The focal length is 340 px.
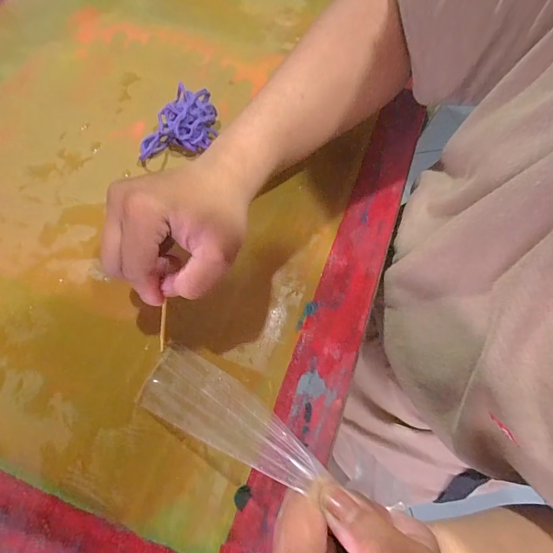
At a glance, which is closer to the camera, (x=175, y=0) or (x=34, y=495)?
(x=34, y=495)

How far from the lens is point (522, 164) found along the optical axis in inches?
6.72

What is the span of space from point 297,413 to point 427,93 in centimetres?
26.6

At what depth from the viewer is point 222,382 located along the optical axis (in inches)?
7.77

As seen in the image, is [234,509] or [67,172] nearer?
[234,509]

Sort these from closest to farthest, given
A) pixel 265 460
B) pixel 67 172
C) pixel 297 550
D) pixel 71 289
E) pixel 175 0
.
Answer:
pixel 297 550 → pixel 265 460 → pixel 71 289 → pixel 67 172 → pixel 175 0

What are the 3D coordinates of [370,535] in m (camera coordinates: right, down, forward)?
(0.037, 0.101, 0.130)

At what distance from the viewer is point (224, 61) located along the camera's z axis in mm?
361

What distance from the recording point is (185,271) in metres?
0.202

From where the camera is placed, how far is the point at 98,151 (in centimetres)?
30.0

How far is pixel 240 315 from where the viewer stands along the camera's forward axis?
0.789 feet

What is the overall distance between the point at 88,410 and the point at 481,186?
0.266 meters

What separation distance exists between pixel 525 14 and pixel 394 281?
166mm

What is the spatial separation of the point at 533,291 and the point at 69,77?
42.4cm

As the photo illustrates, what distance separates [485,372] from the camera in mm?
195

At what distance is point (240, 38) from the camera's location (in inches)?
14.93

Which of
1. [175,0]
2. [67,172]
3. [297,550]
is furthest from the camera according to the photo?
[175,0]

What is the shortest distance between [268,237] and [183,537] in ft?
0.648

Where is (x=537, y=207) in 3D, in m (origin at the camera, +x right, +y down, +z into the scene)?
(0.124, -0.032, 0.165)

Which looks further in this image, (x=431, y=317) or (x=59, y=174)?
(x=59, y=174)

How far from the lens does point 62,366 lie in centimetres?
21.8

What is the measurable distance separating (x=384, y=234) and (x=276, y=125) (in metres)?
0.117

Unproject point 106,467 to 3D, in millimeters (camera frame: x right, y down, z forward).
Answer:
(-100, 112, 196)
